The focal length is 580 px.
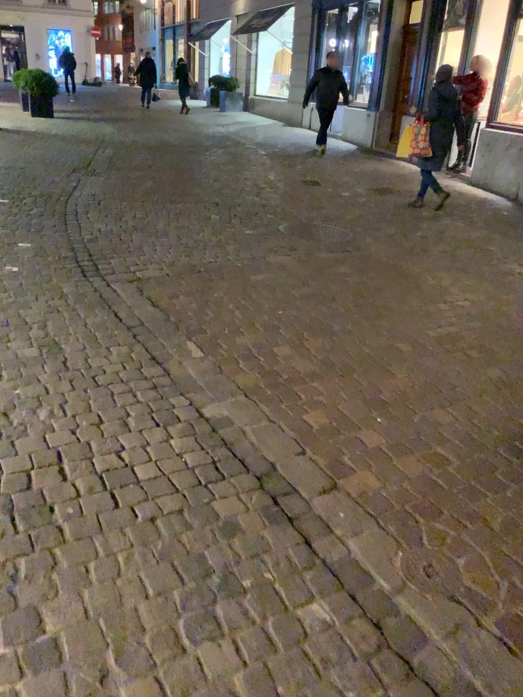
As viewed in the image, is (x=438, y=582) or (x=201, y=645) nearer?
(x=201, y=645)

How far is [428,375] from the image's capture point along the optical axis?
2.89 metres

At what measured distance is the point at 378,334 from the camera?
331 centimetres

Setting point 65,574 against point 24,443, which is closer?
point 65,574

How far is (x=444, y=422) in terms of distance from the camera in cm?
250

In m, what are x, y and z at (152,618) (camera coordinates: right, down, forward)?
(-0.28, 0.72, 1.51)

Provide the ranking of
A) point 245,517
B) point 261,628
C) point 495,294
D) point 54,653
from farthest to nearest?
point 495,294 → point 245,517 → point 261,628 → point 54,653

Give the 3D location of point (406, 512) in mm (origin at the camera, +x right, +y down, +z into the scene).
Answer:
(497, 584, 1977)

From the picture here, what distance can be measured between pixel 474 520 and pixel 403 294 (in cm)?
226

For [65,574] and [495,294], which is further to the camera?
[495,294]

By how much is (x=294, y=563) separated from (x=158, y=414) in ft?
3.06

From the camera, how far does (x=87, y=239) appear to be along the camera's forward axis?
4613 millimetres

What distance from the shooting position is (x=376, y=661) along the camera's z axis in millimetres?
1466

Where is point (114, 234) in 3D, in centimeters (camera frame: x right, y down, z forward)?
(-121, -89, 480)

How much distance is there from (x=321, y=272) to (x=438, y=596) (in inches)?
114

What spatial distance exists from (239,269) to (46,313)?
4.79ft

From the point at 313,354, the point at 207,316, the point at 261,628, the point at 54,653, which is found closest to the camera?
the point at 54,653

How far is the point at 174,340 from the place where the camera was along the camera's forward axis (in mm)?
3072

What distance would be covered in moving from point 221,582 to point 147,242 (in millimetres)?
3452

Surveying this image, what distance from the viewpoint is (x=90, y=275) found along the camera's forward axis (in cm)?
390

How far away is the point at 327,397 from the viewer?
2.63m

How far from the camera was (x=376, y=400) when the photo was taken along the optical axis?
8.65 feet

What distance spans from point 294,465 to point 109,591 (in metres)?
0.84
